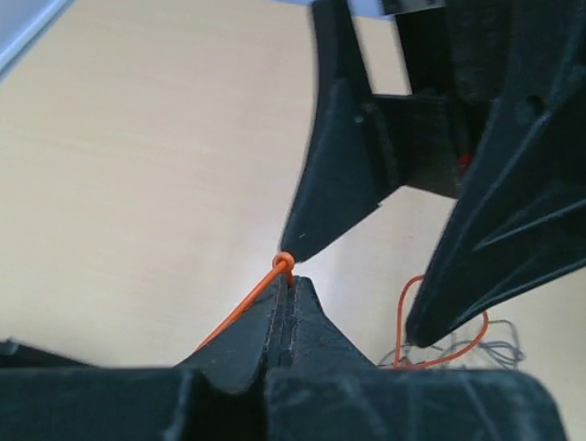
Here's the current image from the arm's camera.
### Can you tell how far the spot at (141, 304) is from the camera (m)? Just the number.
0.41

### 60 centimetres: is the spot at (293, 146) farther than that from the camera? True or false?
false

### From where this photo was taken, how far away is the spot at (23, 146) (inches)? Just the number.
20

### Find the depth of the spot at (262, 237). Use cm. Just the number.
45

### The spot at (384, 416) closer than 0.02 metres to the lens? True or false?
false

